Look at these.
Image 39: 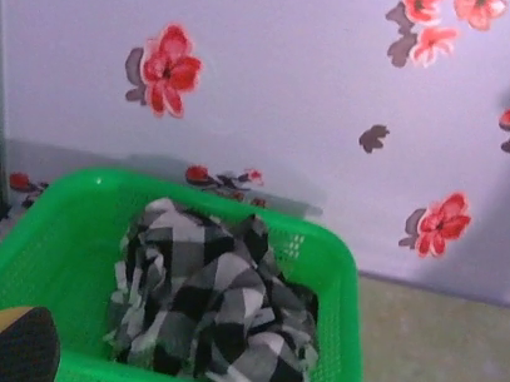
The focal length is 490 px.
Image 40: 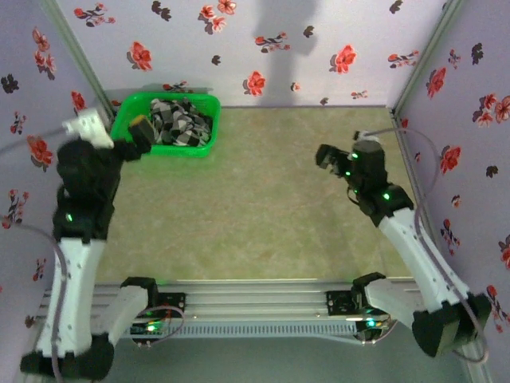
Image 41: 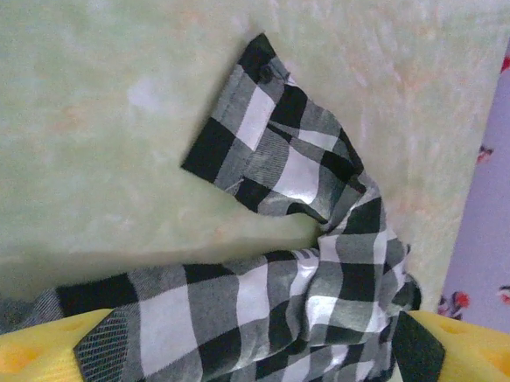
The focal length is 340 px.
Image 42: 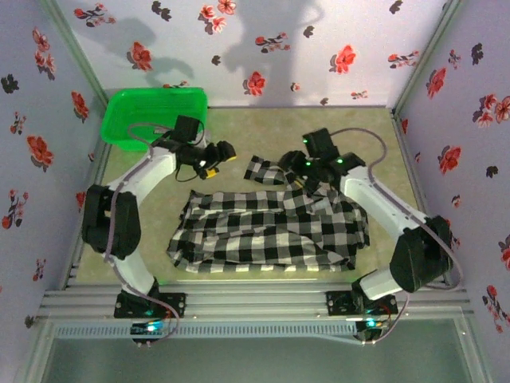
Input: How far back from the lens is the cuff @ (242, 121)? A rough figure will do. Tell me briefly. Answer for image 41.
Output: I'd estimate 0.23 metres.
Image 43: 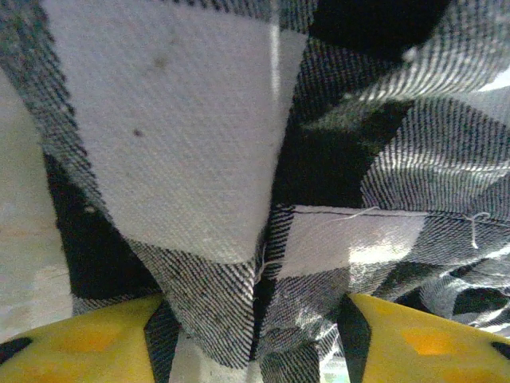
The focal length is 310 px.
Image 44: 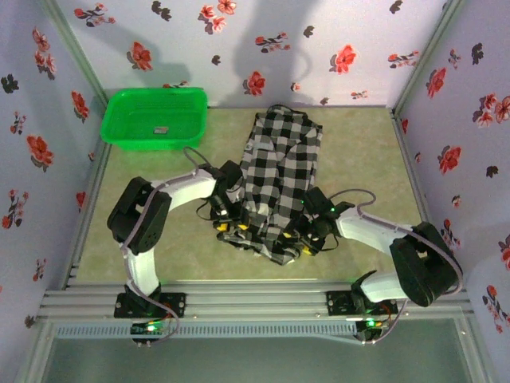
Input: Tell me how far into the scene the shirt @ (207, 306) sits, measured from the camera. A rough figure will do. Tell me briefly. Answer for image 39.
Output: The shirt @ (207, 306) sits about 0.50 metres away.
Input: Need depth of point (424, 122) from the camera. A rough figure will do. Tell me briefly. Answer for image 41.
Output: About 0.44 metres.
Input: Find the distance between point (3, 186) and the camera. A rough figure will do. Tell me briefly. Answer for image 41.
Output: Somewhere near 0.16 metres.
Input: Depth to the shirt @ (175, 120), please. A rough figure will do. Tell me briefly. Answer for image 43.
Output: Approximately 0.05 metres.
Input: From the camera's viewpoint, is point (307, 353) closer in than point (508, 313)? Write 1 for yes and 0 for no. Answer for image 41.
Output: 1
